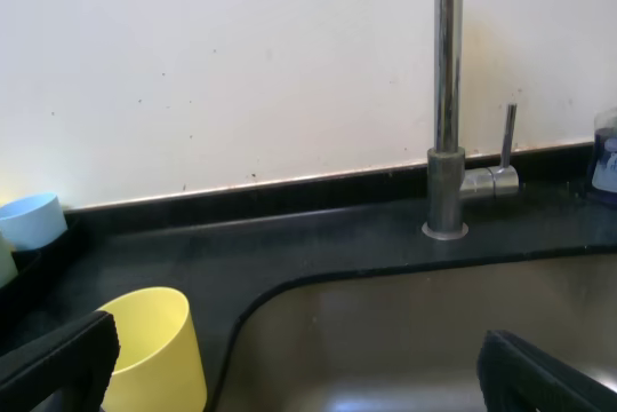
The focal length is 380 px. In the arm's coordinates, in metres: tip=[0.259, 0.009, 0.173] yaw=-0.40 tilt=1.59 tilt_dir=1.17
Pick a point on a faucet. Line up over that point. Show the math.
Faucet: at (457, 184)
Where the gripper would land: below the picture
Gap right in the picture ~ 0.137 m
Gap up in the picture ~ 0.275 m
Picture right, in the arm's axes = (cos(yaw), sin(yaw)) = (cos(-0.40), sin(-0.40)) = (0.921, -0.389)
Picture up, in the arm's axes = (-sin(yaw), cos(yaw)) = (0.389, 0.921)
Move = gap right * picture right + gap up * picture up = 0.137 * (0.921, -0.389) + 0.275 * (0.389, 0.921) = (0.233, 0.200) m
Target = tip + move = (0.259, 0.009) + (0.233, 0.200) = (0.492, 0.209) m
Distance to move = sqrt(0.233**2 + 0.200**2) = 0.307 m
Lined up before the move (within 0.02 m)? 0.307 >= 0.02, so no
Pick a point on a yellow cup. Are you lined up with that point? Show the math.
Yellow cup: at (158, 381)
Where the gripper would land: below the picture
Gap right in the picture ~ -0.105 m
Gap up in the picture ~ 0.077 m
Picture right, in the arm's axes = (cos(yaw), sin(yaw)) = (cos(-0.40), sin(-0.40)) = (0.921, -0.389)
Picture up, in the arm's axes = (-sin(yaw), cos(yaw)) = (0.389, 0.921)
Move = gap right * picture right + gap up * picture up = -0.105 * (0.921, -0.389) + 0.077 * (0.389, 0.921) = (-0.067, 0.112) m
Target = tip + move = (0.259, 0.009) + (-0.067, 0.112) = (0.192, 0.121) m
Distance to move = sqrt((-0.067)**2 + 0.112**2) = 0.131 m
Lined up (within 0.02 m)? 0.131 >= 0.02, so no
